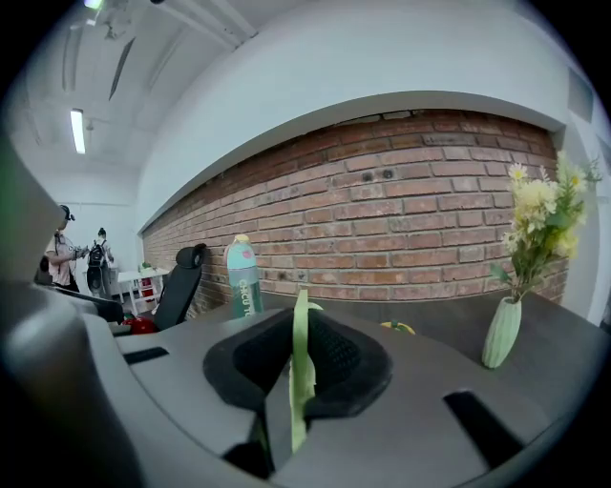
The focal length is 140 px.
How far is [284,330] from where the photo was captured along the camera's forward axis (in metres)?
0.096

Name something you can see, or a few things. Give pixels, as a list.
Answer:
- fan [301, 376]

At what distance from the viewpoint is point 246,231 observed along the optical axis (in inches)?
27.88

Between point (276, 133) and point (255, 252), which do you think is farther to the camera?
point (255, 252)

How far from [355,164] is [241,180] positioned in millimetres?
582

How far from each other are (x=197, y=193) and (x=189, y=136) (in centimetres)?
45.1

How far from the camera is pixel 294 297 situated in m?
0.589

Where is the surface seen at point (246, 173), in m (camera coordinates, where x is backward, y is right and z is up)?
(-0.696, -0.297, 0.346)

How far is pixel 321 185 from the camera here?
0.534 meters

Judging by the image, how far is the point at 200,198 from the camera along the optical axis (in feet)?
2.995

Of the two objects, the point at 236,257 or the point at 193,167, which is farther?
the point at 193,167

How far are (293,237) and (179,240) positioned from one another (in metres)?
1.230

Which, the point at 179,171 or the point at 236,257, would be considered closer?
the point at 236,257

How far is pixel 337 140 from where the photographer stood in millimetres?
493

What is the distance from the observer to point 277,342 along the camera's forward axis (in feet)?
0.282

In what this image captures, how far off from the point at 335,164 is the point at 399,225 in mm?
319

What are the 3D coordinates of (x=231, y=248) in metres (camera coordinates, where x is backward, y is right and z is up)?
(-0.338, -0.178, -0.022)

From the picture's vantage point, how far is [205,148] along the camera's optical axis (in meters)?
0.657
